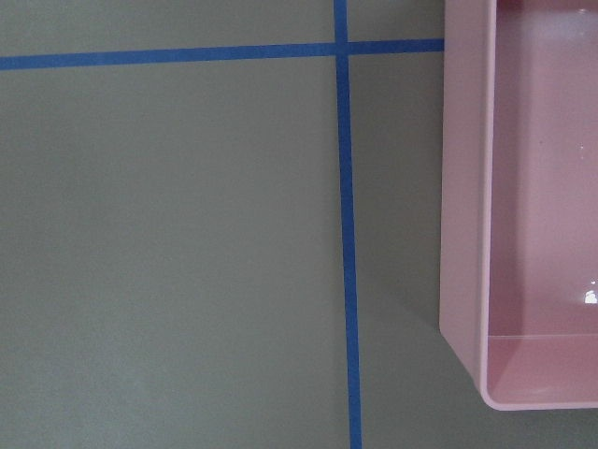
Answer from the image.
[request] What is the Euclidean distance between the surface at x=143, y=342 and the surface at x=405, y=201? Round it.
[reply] Approx. 0.25 m.
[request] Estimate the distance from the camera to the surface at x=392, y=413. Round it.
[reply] Approx. 0.37 m.
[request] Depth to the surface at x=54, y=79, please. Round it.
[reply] Approx. 0.34 m.
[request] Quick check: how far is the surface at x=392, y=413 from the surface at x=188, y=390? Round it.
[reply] Approx. 0.18 m.
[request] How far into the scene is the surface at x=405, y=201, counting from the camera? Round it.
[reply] Approx. 0.35 m.
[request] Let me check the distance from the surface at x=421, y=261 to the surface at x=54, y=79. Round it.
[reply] Approx. 0.33 m.
